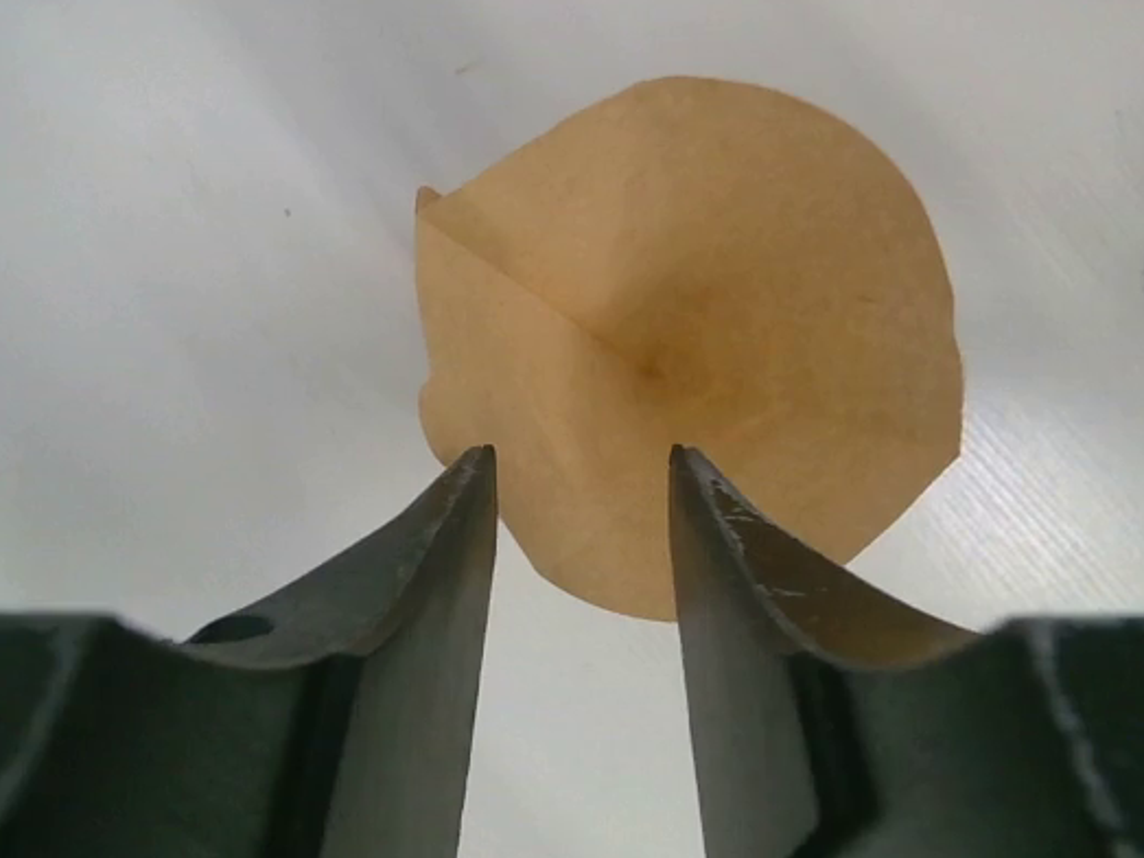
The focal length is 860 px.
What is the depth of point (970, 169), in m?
0.41
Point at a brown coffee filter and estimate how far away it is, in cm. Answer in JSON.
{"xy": [703, 265], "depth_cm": 20.8}
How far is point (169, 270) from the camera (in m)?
0.39
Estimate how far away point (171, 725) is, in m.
0.04
